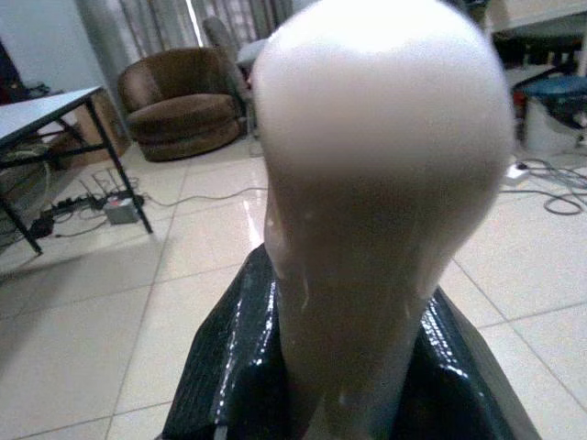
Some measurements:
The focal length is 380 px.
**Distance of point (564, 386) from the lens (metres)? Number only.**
0.800

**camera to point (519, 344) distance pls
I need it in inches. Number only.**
35.0

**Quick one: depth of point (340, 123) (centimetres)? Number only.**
5.4

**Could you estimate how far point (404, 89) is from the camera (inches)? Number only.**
2.1

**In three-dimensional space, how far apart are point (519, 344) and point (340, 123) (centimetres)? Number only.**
103.3

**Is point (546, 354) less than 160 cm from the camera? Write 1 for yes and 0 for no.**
1

